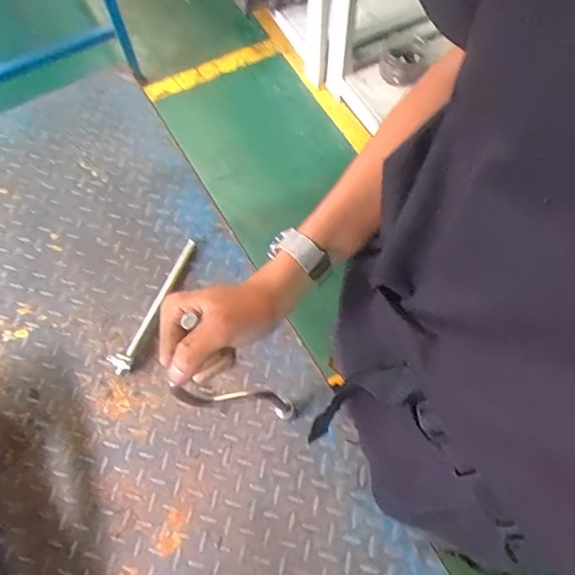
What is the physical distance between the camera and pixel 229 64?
1.730m

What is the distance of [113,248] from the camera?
82.6 cm

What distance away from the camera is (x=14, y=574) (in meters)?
0.645

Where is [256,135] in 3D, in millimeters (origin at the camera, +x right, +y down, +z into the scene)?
(-108, -533, 1726)

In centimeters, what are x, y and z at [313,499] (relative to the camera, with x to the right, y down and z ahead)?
(3.5, 29.3, 68.2)

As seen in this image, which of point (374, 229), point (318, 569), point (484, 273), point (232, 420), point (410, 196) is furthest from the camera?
point (232, 420)

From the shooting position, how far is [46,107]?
86.3cm

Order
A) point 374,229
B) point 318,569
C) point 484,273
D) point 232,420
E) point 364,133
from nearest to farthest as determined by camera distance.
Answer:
1. point 484,273
2. point 374,229
3. point 318,569
4. point 232,420
5. point 364,133

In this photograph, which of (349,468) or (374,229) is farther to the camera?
(349,468)

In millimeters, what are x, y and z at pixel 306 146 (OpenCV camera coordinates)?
(71, -513, 1799)

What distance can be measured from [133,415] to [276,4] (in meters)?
1.547

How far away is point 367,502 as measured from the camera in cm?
68.1

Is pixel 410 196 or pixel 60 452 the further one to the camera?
pixel 60 452

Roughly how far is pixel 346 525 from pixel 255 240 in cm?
100.4

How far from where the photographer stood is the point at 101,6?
5.416 feet

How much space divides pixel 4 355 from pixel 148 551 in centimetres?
36.3

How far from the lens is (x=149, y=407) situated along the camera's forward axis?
2.388 feet

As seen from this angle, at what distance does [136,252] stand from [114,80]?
1.178 feet

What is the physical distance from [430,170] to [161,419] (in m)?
0.550

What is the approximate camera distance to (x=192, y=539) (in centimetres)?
66.3

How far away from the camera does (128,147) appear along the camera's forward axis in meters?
0.873

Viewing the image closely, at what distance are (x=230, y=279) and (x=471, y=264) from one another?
0.556 metres

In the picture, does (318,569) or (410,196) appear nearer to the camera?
(410,196)
